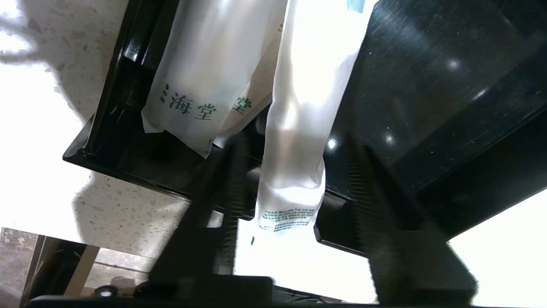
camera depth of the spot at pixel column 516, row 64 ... 14.7 cm
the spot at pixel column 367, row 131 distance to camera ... 17.1 cm
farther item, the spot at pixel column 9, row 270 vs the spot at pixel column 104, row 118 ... the spot at pixel column 9, row 270
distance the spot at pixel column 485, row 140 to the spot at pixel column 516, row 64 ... 4.9 cm
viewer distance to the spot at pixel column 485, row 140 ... 17.6 cm
